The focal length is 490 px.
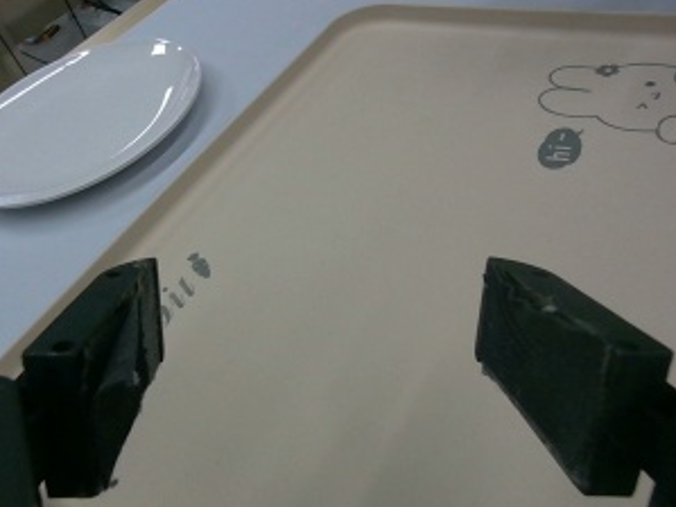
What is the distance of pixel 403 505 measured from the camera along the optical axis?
0.169m

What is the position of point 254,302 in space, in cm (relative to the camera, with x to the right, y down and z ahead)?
(-4.1, 2.4, 23.5)

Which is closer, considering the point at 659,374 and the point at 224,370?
the point at 659,374

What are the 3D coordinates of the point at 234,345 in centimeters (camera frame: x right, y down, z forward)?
(-4.8, 4.2, 22.0)

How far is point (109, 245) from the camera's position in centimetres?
25.7

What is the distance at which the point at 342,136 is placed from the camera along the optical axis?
1.033ft

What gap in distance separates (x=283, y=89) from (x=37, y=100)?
8.51 inches

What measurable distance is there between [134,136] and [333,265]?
202 millimetres

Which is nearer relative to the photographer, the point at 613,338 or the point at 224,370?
the point at 613,338

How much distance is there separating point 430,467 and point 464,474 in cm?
1.1

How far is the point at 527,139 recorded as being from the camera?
11.31 inches

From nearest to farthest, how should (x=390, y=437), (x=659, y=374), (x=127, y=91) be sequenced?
1. (x=659, y=374)
2. (x=390, y=437)
3. (x=127, y=91)

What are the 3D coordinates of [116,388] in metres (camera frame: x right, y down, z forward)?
(-0.033, 0.020, 0.070)

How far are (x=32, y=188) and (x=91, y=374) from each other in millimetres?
308

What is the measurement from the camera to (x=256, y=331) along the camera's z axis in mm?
224

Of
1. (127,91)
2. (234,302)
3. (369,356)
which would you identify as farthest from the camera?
(127,91)

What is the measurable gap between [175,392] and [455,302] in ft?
0.423

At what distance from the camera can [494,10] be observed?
1.201 ft

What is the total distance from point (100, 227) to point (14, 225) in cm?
6.8

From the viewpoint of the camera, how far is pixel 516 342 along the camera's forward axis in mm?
90

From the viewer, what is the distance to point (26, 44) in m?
1.456

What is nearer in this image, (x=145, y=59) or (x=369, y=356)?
(x=369, y=356)

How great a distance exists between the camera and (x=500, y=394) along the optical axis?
0.628ft
